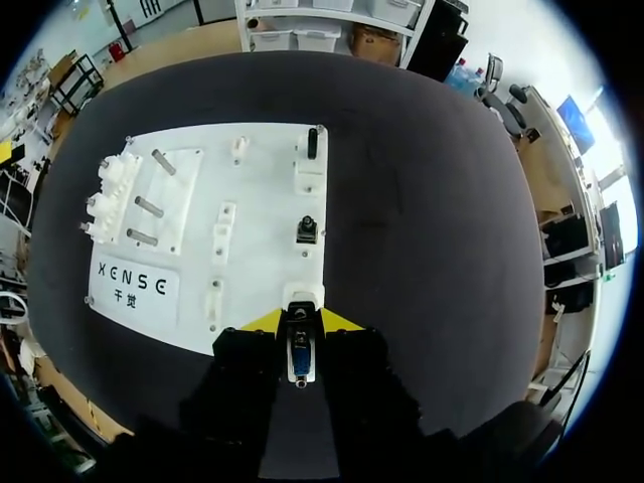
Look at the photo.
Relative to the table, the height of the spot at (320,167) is 2.9 centimetres.
